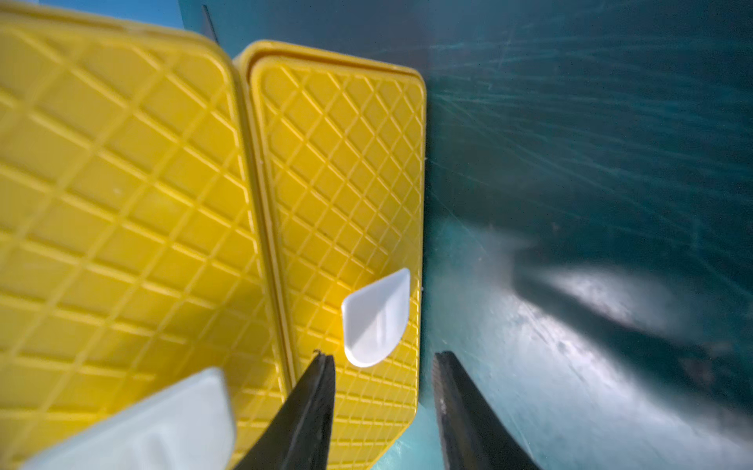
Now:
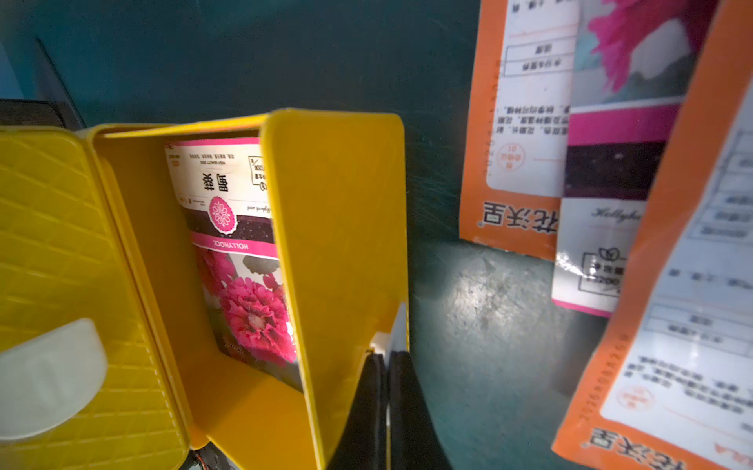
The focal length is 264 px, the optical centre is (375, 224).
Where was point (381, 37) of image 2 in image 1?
out of view
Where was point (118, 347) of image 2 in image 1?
[249, 401]
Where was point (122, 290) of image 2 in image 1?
[261, 318]
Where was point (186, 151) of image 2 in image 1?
hidden
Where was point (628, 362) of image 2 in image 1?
out of view
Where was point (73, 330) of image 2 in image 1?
[196, 390]
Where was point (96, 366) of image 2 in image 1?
[221, 443]
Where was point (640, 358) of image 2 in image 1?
out of view
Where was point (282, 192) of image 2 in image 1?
moved
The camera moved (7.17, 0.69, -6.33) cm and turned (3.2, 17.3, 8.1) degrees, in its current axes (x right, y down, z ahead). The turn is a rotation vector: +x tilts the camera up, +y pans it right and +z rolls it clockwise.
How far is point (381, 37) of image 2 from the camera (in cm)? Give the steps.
In image 1: out of view, so can't triangulate
Estimated depth ≈ 11.6 cm
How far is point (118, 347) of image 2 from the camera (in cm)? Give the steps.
In image 1: (249, 401)
Lens distortion: small, but non-square pixels can throw off triangulation
Estimated depth ≈ 13.0 cm
